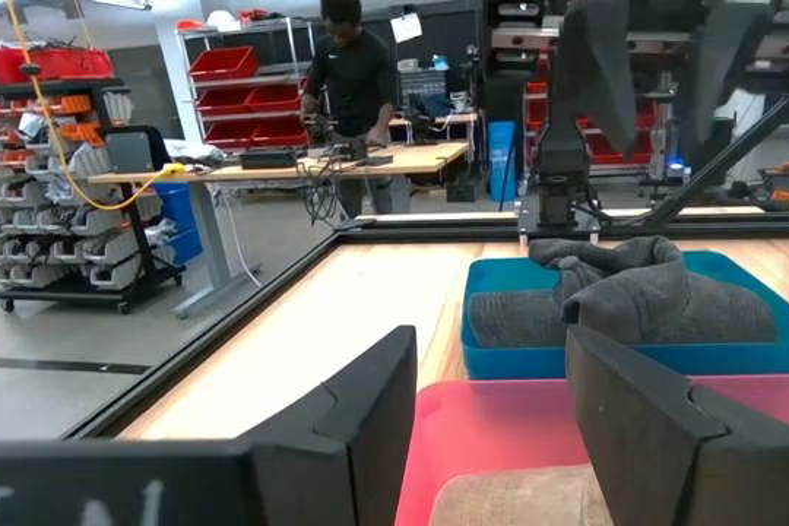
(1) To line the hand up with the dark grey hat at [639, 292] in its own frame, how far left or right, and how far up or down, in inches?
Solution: Right 4.9 in, down 3.1 in
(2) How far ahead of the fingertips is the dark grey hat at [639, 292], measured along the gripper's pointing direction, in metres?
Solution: 0.217 m
